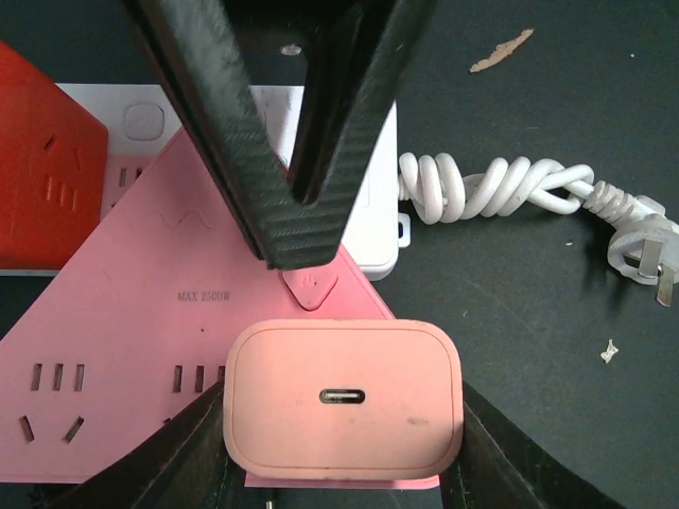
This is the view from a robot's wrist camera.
Please say whether the red plug lies to the right of the robot's hand.

no

With 12 centimetres more along my pointing direction, would I still be short of the red plug?

no

in the cam frame, jaws up or down toward the red plug

up

